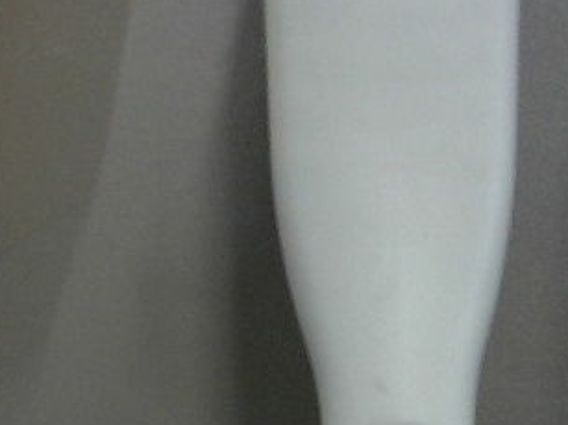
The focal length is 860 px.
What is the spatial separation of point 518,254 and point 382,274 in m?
0.115

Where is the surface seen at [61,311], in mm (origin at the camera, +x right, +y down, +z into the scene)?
(-67, 30, 260)

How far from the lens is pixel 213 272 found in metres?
0.248

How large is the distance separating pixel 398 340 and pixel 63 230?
0.162 m

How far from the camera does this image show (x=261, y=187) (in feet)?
0.807

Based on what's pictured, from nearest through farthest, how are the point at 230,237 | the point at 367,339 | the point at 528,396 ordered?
the point at 367,339, the point at 528,396, the point at 230,237

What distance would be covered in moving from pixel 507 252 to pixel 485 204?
108 mm

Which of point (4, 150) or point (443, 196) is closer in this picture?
point (443, 196)

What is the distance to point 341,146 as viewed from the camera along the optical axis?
0.126 metres

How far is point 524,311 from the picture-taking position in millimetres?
226

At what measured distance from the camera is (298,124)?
0.128m

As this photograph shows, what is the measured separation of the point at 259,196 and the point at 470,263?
12.7cm

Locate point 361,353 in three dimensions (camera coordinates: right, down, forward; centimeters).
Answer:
(1.1, 2.1, 12.3)

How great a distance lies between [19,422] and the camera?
0.261 m

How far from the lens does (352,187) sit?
12.5cm

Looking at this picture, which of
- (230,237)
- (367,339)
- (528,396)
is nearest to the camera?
(367,339)

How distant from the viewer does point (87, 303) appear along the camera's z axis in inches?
10.14

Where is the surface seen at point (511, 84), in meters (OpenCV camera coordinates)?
(0.034, -0.019, 0.129)

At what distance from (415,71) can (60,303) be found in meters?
0.168

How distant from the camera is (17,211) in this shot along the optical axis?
265 millimetres

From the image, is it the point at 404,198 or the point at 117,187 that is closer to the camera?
the point at 404,198

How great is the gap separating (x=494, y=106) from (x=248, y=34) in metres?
0.135

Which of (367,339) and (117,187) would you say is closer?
(367,339)
